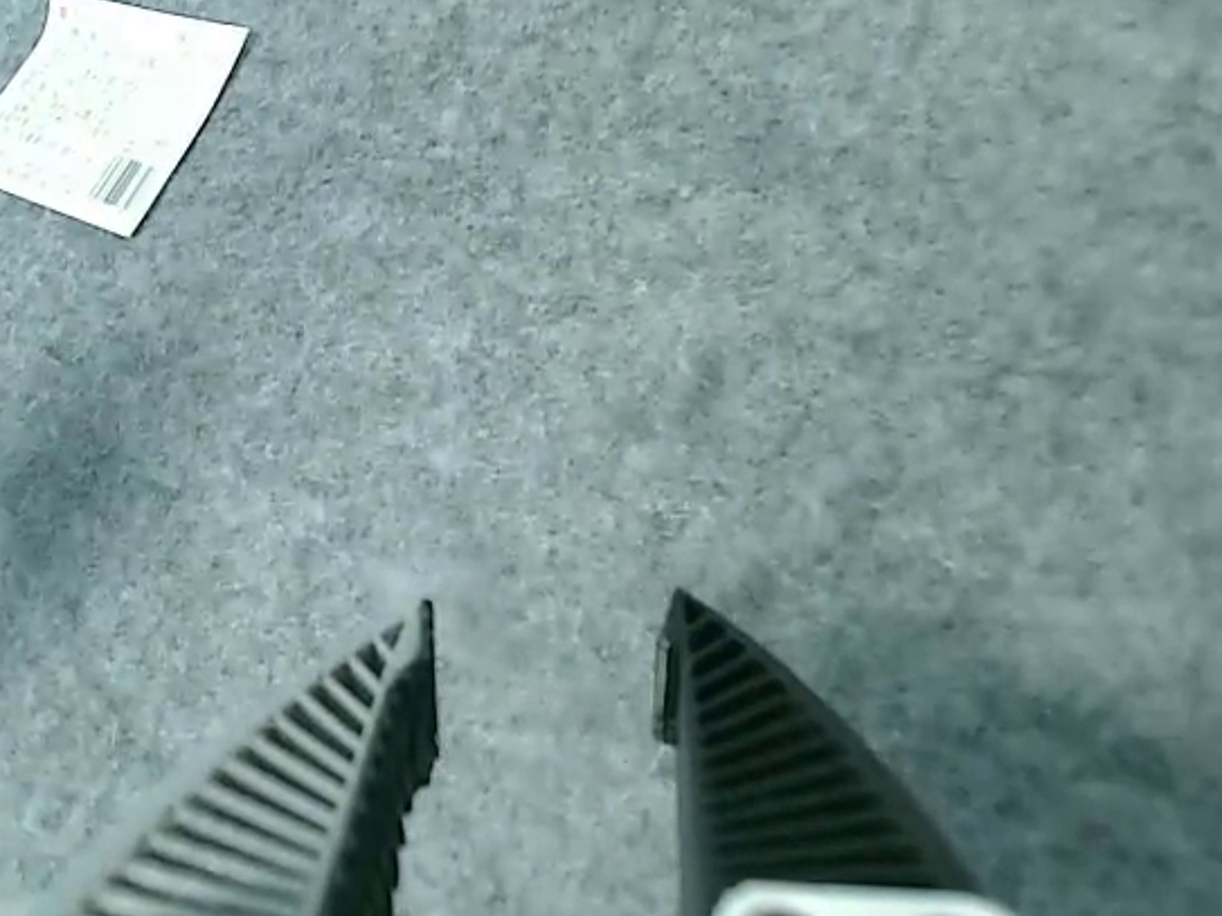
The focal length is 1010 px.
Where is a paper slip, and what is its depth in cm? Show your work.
Location: (100, 109)
Opposite edges: (38, 203), (156, 12)
Apparent size = sqrt((156 - 38)^2 + (203 - 12)^2) = 225 px
Physical size: about 6.3 cm
Depth = focal length * physical size / apparent size = 1010 * 6.3 / 225 = 28.3 cm
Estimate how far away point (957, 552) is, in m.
0.162
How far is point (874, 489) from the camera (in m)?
0.170
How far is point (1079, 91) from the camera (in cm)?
17.7
